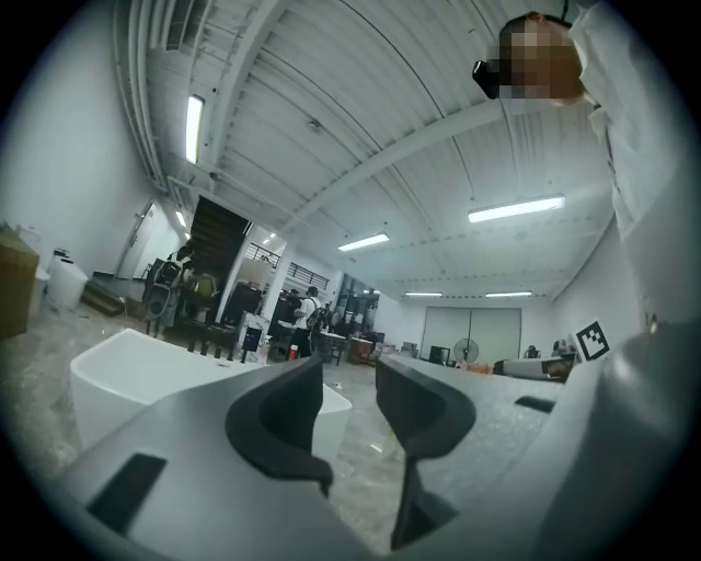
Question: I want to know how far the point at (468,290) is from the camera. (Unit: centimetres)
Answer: 451.8

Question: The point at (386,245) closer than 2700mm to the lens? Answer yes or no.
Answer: no

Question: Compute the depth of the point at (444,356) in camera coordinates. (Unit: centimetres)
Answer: 481.1

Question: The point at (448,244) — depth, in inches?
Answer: 109.6

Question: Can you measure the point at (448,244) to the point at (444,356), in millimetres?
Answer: 4126

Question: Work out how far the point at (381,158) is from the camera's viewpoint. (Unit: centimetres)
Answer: 150.6

